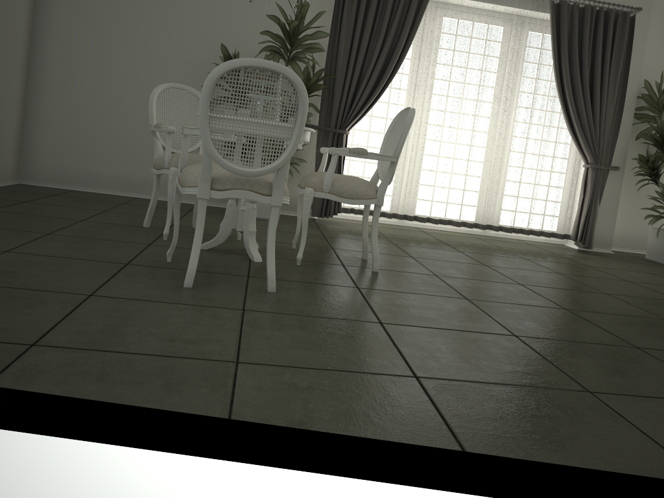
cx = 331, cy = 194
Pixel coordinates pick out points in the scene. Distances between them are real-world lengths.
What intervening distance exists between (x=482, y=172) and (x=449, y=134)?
58cm

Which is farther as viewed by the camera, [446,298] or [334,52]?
[334,52]

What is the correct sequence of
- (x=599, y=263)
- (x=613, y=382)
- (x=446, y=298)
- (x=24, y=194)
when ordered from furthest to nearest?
(x=599, y=263)
(x=24, y=194)
(x=446, y=298)
(x=613, y=382)

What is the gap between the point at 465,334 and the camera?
245cm

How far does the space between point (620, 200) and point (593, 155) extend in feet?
3.62

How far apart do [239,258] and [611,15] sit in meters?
4.88

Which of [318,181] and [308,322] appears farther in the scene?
[318,181]

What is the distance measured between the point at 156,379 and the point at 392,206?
4.61 meters

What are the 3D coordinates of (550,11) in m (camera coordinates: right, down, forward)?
(2.27, -1.91, 5.95)

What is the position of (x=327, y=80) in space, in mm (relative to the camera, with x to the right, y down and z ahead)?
(-43, -1163, 5798)

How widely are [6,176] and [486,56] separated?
4.94 meters

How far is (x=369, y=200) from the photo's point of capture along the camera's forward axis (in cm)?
351

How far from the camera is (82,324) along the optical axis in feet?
6.44

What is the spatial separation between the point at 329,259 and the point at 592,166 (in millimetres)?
3627

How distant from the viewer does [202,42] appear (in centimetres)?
579

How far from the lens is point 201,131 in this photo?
254 centimetres

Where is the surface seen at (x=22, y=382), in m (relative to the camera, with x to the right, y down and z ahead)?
(-0.80, 0.49, 1.48)

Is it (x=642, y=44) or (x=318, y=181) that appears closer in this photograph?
(x=318, y=181)

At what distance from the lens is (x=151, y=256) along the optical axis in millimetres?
3172

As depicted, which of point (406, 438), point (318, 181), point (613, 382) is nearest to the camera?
point (406, 438)

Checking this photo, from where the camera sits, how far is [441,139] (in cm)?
615

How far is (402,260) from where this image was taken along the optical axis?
4110 mm

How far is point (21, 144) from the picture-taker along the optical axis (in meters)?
5.67
